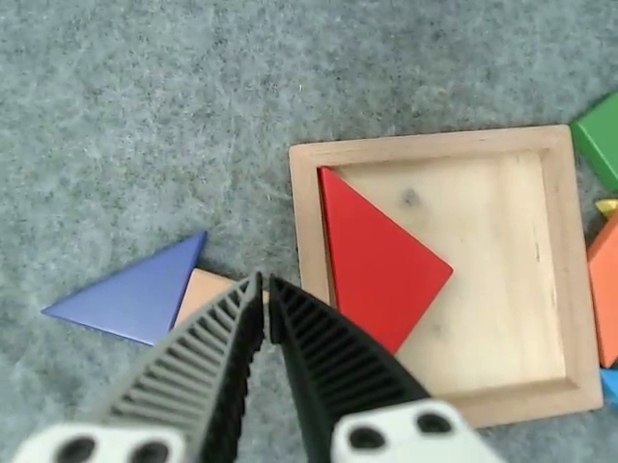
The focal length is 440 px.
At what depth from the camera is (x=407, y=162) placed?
0.161m

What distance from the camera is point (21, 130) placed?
0.156 m

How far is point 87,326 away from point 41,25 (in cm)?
10.7

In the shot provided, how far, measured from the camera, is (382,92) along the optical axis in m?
0.165

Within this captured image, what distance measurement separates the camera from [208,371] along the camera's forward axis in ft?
0.293

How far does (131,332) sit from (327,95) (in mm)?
109

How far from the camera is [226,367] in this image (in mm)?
90

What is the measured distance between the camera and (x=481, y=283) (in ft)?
0.542

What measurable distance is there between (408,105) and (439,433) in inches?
4.87

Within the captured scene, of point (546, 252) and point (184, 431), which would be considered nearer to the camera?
point (184, 431)

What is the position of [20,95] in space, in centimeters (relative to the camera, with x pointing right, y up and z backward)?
(-9.9, 4.6, -15.5)

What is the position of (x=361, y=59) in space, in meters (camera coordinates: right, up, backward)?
(0.023, 0.063, -0.164)

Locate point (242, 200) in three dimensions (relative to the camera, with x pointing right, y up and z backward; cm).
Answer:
(-2.1, 1.0, -16.1)

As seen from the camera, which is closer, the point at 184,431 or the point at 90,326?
the point at 184,431

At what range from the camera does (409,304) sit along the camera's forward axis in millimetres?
157

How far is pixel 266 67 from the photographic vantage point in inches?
6.38

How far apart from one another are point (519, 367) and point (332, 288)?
7.9cm

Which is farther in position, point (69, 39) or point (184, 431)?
point (69, 39)

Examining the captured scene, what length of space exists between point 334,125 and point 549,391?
0.127 meters

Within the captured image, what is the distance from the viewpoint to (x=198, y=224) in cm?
16.0

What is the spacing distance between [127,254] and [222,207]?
3.7 cm
